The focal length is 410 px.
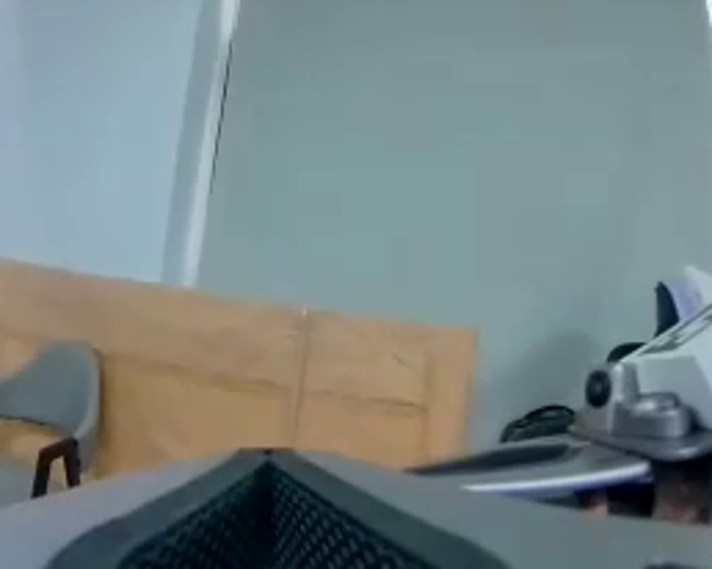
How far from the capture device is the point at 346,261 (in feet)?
4.103

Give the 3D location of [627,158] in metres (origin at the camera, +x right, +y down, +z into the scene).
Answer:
(0.852, -0.361, 1.187)

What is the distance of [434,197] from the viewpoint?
48.44 inches

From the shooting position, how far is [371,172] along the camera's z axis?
1242 millimetres

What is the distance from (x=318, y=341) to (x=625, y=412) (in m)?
0.884

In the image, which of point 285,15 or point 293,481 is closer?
point 293,481

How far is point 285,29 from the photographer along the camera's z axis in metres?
1.258

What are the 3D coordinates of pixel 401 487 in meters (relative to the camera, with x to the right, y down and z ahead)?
(0.012, 0.048, 0.097)

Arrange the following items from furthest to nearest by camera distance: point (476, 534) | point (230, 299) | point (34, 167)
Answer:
1. point (34, 167)
2. point (230, 299)
3. point (476, 534)

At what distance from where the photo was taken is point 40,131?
1.172 meters

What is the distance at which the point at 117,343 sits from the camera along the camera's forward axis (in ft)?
3.530

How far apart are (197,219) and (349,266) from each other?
0.508 meters

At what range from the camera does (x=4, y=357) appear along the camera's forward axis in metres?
1.107

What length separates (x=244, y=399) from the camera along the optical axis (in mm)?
1043

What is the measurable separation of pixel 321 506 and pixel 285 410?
996 millimetres

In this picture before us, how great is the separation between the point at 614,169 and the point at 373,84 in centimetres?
78.7

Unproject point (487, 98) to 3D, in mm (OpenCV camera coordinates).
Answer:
(420, -561, 1214)

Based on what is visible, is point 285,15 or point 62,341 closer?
point 62,341

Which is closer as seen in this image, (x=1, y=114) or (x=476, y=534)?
(x=476, y=534)

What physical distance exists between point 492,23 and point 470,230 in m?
0.686

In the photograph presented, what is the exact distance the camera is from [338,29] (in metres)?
1.244

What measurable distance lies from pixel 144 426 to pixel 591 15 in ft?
6.271

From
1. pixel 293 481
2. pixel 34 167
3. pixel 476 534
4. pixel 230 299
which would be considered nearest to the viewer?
pixel 476 534
